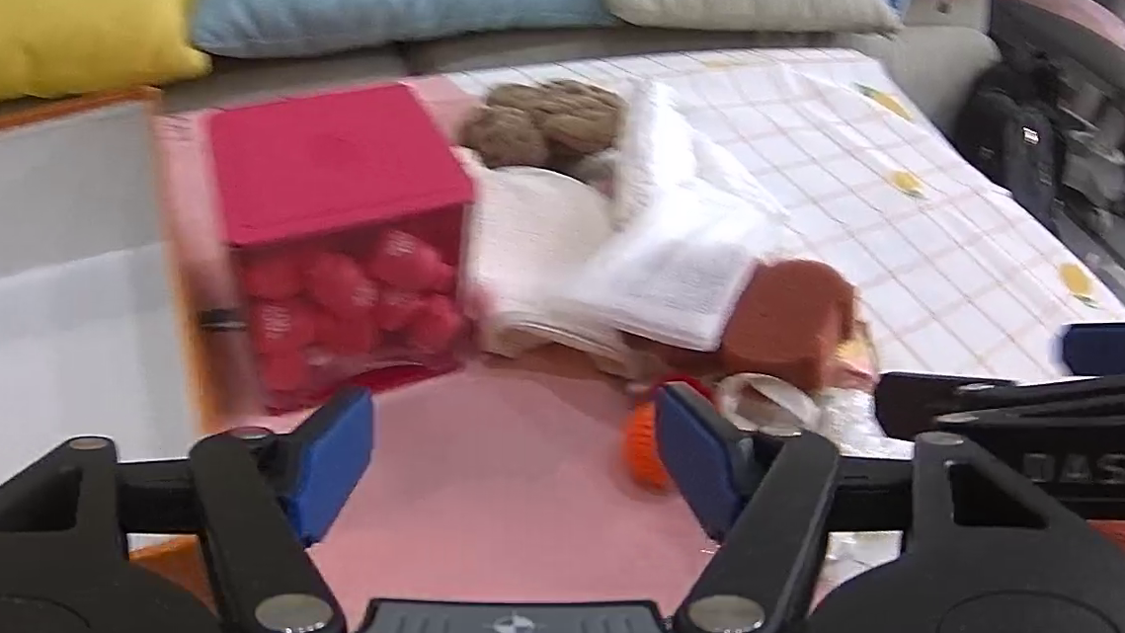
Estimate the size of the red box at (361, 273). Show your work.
Real size ~ 15.9 cm
Edges: (325, 93), (384, 386)
Size in pixels = sqrt((384 - 325)**2 + (386 - 93)**2) = 299 px
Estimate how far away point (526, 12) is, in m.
0.718
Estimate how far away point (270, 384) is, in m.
0.346
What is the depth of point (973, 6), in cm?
104.7
